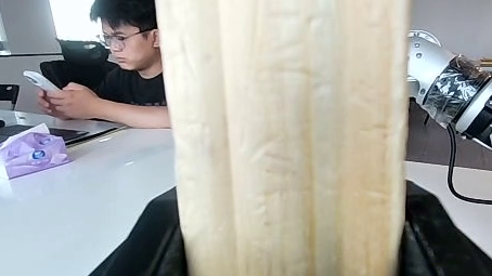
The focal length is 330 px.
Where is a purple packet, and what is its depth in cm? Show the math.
Pixel: (33, 149)
Opposite edges: (18, 133), (31, 172)
Span in the image = √((31 − 18)² + (172 − 133)²) = 41 px
Physical span ≈ 8.4 cm
Distance = focal length × physical span ÷ span in the image = 330 × 8.4 ÷ 41 = 67.6 cm
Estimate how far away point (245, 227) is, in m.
0.06
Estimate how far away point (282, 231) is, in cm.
6.0
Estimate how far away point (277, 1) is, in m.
0.06
